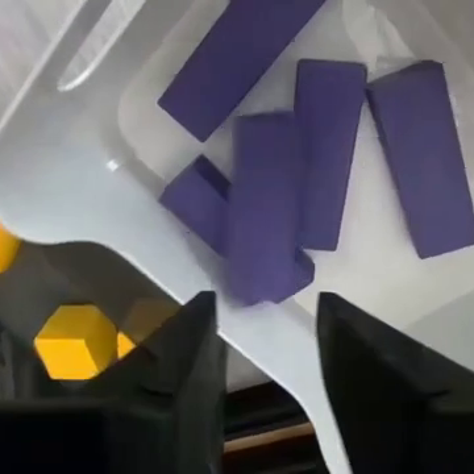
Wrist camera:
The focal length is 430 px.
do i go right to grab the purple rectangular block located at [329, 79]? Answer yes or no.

Yes.

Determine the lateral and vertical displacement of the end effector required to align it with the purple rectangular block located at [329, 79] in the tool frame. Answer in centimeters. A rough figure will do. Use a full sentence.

The in-plane displacement from the gripper axis to the purple rectangular block located at [329, 79] amounts to 2 cm right and 6 cm up.

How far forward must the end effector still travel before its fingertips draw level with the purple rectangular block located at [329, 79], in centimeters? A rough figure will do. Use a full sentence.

Along the tool axis, the purple rectangular block located at [329, 79] sits beyond the tool tip by 7 cm.

